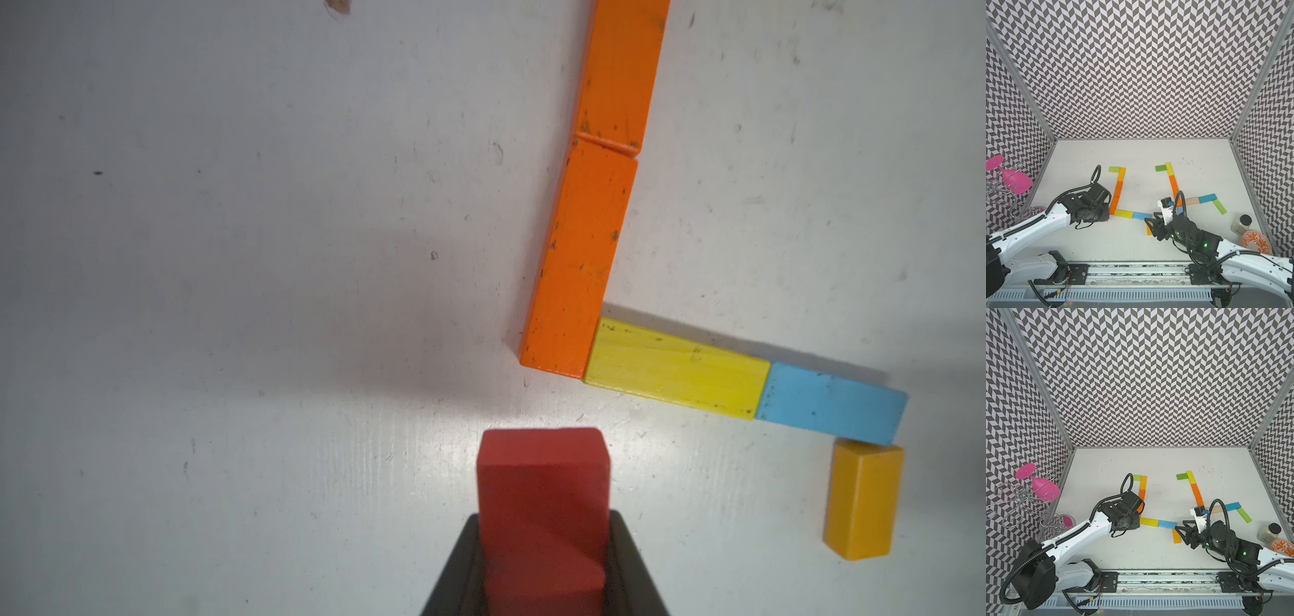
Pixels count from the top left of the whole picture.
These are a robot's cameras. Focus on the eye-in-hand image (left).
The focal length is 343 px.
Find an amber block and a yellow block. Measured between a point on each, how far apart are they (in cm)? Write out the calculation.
Amber block: pixel (861, 501), depth ~ 18.3 cm
Yellow block: pixel (674, 367), depth ~ 15.6 cm
Offset across the image ~ 13.2 cm
Depth offset = 18.3 - 15.6 = 2.7 cm
Total distance = sqrt(offset across the image**2 + depth offset**2) = sqrt(13.2**2 + 2.7**2) = 13.5 cm
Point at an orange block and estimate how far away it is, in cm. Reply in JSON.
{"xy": [577, 256], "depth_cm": 14.3}
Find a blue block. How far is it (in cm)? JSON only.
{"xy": [830, 398], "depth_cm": 16.9}
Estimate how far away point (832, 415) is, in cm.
17.1
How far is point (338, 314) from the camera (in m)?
0.15
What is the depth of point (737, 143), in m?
0.16
